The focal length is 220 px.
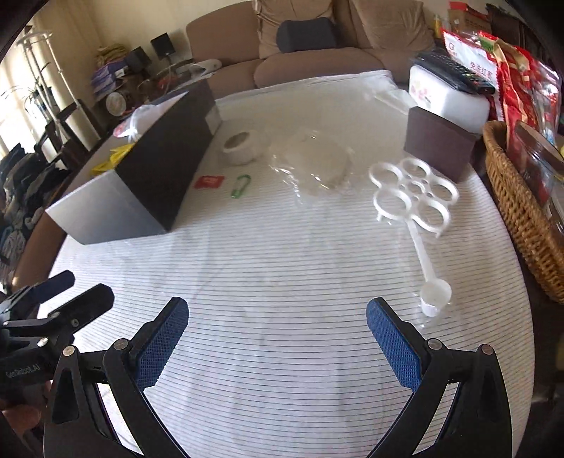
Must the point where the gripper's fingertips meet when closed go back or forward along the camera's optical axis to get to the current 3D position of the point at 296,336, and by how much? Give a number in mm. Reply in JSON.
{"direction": "forward", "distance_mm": 31}

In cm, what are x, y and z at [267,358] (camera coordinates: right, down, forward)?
(-0.7, 10.0, 15.4)

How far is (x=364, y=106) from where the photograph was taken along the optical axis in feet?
1.18

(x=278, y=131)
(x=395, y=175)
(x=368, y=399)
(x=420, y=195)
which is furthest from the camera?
(x=278, y=131)

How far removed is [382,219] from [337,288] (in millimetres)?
89

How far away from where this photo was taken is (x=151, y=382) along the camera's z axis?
0.193ft

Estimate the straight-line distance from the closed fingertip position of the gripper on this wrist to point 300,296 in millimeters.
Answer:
57

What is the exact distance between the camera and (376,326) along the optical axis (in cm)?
9.5

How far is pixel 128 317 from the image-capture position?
20.1 cm

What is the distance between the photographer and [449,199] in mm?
195

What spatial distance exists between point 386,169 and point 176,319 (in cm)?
26.1

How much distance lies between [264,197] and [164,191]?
5.18 inches

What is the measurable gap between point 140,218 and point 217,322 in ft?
0.55

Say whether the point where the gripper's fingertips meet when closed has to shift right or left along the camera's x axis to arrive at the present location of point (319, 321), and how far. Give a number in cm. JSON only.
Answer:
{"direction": "right", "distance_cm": 3.4}

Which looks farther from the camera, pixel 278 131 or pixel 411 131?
pixel 278 131

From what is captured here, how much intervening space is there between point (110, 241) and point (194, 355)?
0.867 ft

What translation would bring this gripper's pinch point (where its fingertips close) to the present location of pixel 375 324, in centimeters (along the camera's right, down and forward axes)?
(4.9, 1.0, -3.3)

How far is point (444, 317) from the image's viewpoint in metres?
0.13

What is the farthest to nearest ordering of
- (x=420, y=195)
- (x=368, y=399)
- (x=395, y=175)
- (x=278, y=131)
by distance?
(x=278, y=131)
(x=395, y=175)
(x=420, y=195)
(x=368, y=399)

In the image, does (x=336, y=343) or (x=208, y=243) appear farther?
(x=208, y=243)

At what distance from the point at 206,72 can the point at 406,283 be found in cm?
149.0

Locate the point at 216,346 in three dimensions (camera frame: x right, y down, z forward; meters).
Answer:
(-0.053, 0.099, 0.167)

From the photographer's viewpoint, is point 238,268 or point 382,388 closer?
point 382,388

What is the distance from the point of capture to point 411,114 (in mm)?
213

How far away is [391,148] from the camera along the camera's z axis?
269mm

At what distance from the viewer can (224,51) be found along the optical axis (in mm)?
1091

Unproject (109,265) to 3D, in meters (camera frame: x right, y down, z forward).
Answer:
(-0.259, 0.050, 0.261)
